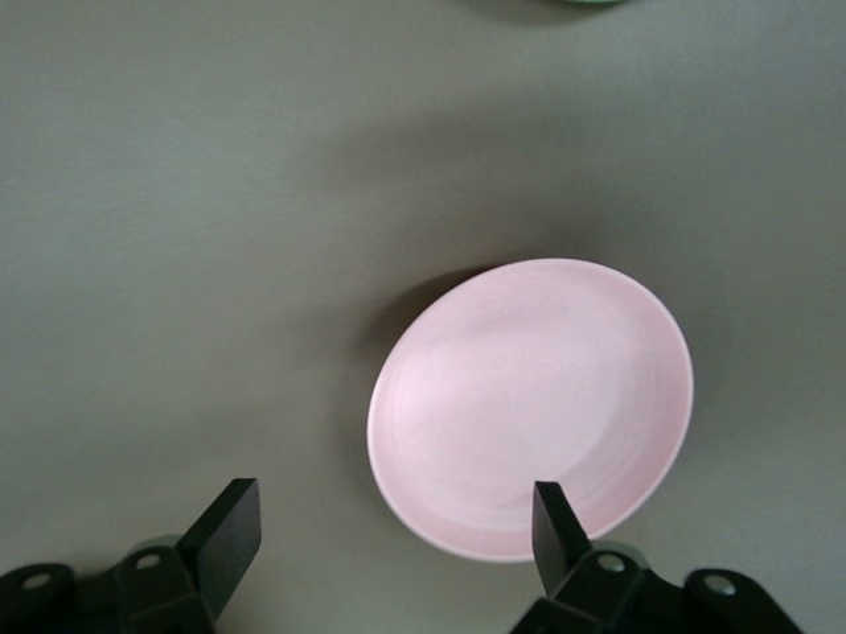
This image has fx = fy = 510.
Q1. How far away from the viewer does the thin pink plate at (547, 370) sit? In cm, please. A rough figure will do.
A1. around 32 centimetres

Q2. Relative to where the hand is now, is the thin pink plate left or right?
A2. right

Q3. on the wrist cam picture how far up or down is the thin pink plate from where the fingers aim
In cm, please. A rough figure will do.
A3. 2 centimetres up

